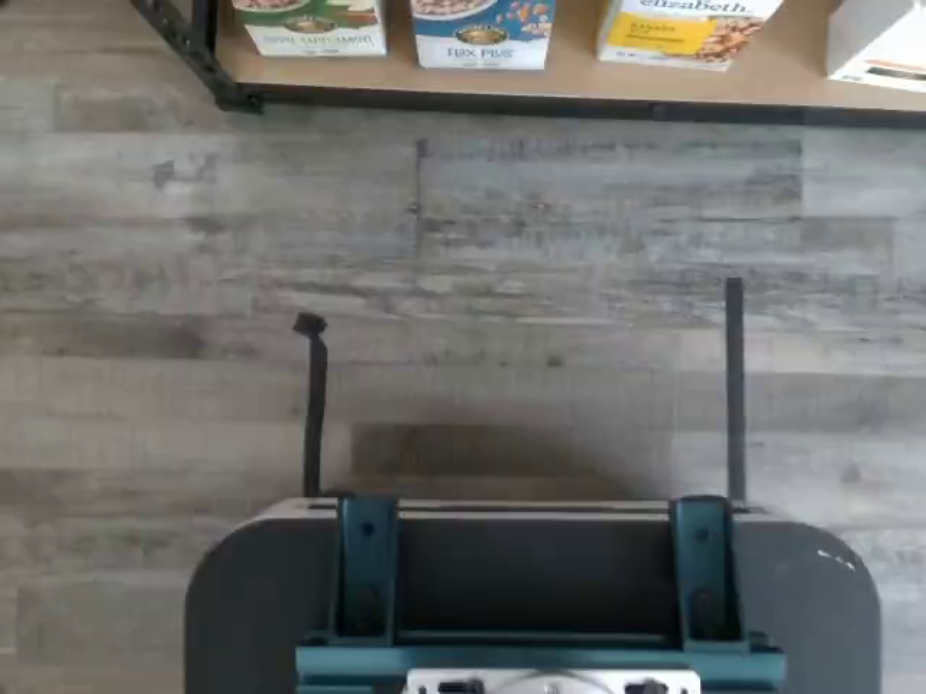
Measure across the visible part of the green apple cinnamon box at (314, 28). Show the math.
True span ~ 12.6 cm
Endpoints: (246, 28), (384, 28)
Apparent span = 384 - 246 = 138 px
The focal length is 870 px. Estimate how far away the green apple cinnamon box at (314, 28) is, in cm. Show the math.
Depth = focal length * true span / apparent span = 870 * 12.6 / 138 = 79.4 cm
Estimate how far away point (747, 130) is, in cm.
96.1
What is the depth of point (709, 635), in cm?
60.1
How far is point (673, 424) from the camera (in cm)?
95.6
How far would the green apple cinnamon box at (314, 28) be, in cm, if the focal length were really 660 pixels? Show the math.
Depth = focal length * true span / apparent span = 660 * 12.6 / 138 = 60.3 cm
